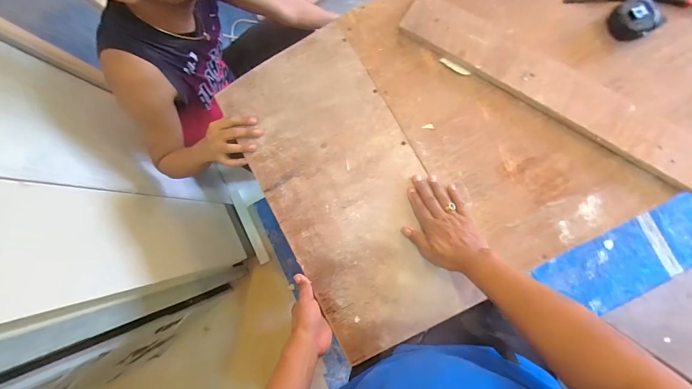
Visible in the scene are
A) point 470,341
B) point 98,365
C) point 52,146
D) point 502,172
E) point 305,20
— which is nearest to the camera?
point 470,341

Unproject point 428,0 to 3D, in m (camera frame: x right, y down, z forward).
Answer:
(0.155, -0.364, 0.594)

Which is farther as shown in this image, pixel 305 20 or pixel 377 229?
pixel 305 20

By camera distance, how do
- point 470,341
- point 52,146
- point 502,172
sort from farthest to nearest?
point 52,146, point 502,172, point 470,341

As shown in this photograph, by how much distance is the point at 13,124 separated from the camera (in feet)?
2.02

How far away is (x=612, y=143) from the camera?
1.794 ft

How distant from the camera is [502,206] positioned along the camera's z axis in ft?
1.90

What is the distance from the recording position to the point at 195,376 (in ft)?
4.71

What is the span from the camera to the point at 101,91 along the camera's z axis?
34.70 inches

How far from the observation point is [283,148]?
634mm

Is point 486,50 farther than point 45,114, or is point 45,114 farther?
point 45,114

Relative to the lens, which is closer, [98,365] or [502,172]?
[502,172]

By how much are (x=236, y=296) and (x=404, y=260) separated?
3.712 feet

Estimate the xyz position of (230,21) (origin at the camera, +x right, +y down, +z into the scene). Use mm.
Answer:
(-529, -795, 1449)

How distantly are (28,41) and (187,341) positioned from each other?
1234 mm

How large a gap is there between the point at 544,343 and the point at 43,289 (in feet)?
3.48

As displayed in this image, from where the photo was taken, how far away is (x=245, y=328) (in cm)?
150.7

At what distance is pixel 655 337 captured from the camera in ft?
3.47

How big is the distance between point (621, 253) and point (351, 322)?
1.24 meters

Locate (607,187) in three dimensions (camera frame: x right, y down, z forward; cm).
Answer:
(46.0, -1.2, 55.4)

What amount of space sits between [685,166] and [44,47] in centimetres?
136.0

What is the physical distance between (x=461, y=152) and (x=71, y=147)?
85.7 centimetres

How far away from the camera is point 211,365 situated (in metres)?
1.46
